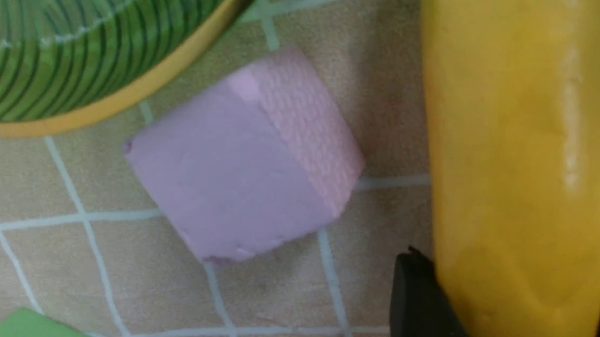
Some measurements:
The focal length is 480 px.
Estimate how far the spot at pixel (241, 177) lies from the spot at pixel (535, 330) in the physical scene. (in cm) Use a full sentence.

The real-world distance between the spot at pixel (535, 330) and the spot at pixel (241, 177) is approximately 5.9 cm.

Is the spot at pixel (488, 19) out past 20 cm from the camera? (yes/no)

No.

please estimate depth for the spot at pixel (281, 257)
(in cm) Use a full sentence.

The camera's distance to the spot at pixel (281, 257) comes out to 14.5 cm.

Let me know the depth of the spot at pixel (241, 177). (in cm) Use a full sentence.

The spot at pixel (241, 177) appears at a camera distance of 9.5 cm.

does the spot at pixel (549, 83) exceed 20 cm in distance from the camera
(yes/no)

No.

